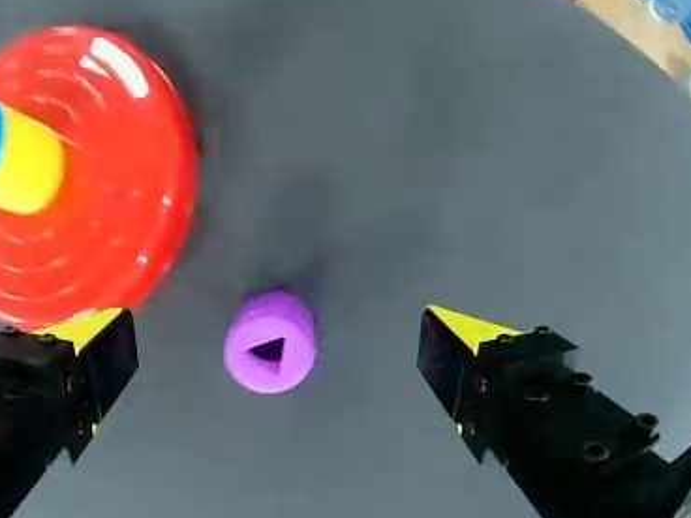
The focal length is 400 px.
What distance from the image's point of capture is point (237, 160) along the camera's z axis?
0.596ft

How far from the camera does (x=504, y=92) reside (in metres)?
0.200

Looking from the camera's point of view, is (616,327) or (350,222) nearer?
(350,222)

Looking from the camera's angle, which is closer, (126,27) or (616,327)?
(126,27)

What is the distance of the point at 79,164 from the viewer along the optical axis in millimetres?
148

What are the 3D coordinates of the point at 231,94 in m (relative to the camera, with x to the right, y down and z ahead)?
(-0.056, -0.081, 0.181)

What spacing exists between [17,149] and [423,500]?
0.269 metres

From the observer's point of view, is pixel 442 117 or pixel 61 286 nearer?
pixel 61 286

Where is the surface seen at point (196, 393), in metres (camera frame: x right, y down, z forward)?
(-0.070, 0.070, 0.180)

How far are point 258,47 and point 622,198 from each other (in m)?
0.244

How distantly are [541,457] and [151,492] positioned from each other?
20.9 centimetres

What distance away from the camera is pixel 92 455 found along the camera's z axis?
17.4 centimetres

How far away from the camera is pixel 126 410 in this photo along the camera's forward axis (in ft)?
0.577

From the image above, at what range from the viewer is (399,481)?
19.5cm

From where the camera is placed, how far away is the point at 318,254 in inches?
7.38

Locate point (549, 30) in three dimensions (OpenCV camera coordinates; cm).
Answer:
(14.1, -13.9, 20.5)

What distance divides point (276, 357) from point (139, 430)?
106 millimetres

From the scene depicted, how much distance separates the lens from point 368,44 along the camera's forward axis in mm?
189

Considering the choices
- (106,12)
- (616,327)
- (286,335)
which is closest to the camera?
(286,335)

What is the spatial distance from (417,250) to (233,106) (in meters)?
0.116

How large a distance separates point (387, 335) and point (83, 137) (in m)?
0.173

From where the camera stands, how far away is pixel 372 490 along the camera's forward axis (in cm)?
19.4

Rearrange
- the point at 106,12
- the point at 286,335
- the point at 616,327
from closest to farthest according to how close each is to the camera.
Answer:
the point at 286,335 → the point at 106,12 → the point at 616,327
